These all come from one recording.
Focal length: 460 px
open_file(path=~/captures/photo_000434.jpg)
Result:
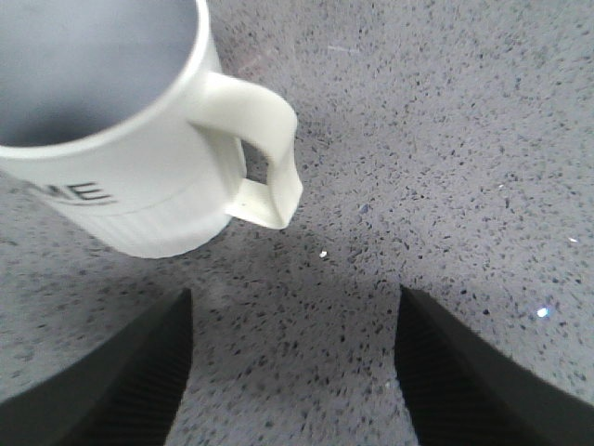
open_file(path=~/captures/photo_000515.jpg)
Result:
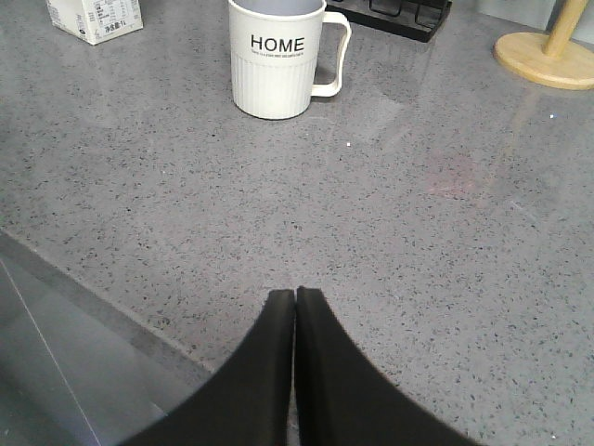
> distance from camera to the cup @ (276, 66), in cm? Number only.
39.2
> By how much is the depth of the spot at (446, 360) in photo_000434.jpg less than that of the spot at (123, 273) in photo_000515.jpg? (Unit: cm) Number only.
20.1
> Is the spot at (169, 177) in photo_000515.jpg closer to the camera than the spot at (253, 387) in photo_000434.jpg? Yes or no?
No
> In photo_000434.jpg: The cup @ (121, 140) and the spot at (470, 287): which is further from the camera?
spot at (470, 287)
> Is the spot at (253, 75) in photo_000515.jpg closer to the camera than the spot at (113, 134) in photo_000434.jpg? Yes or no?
No
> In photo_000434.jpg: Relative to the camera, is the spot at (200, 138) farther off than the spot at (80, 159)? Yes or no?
Yes
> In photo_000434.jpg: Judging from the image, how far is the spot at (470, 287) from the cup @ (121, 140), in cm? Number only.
14.8
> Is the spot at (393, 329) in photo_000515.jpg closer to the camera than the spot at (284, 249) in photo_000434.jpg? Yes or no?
No
